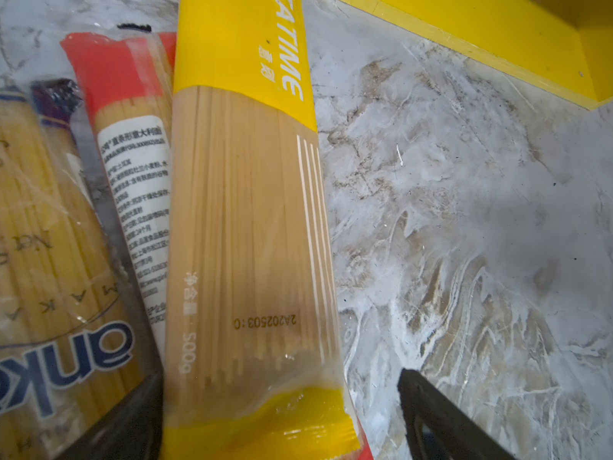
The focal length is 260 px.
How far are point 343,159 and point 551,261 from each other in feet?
0.863

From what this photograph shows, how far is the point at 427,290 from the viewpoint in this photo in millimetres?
215

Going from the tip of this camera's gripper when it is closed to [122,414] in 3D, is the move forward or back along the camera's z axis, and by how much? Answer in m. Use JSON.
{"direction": "back", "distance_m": 0.024}

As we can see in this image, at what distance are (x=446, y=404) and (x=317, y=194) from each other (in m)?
0.095

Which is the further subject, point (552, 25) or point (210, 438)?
point (552, 25)

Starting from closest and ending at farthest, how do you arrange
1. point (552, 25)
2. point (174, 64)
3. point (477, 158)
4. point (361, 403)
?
point (174, 64) → point (361, 403) → point (477, 158) → point (552, 25)

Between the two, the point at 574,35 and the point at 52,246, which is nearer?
the point at 52,246

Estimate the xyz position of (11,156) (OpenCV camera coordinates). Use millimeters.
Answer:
(-117, -28, 95)

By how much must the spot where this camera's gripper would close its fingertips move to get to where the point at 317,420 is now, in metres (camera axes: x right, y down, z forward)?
(0.013, 0.016, 0.011)

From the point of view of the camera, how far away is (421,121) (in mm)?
259

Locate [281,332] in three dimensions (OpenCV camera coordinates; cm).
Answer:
(-1.0, 3.8, 10.1)

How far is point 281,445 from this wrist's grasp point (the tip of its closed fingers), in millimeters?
20

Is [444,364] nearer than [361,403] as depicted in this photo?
No

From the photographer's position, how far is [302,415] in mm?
99

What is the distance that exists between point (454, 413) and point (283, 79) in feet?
0.513

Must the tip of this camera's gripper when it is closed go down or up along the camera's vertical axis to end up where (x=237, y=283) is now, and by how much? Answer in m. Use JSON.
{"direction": "up", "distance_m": 0.036}

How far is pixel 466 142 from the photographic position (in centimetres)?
28.2

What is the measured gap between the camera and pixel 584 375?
280mm

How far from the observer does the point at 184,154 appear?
4.21 inches

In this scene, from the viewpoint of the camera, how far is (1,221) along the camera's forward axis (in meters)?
0.089

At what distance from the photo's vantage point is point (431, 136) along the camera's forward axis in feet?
0.853

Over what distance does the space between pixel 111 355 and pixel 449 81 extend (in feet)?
1.171

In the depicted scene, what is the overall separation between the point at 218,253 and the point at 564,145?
1.534 feet

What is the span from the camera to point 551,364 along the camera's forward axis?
0.860 feet

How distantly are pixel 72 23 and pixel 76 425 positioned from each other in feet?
0.643

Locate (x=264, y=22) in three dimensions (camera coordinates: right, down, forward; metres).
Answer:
(-0.025, -0.112, 0.154)

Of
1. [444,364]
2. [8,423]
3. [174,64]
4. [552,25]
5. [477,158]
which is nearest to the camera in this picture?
[8,423]
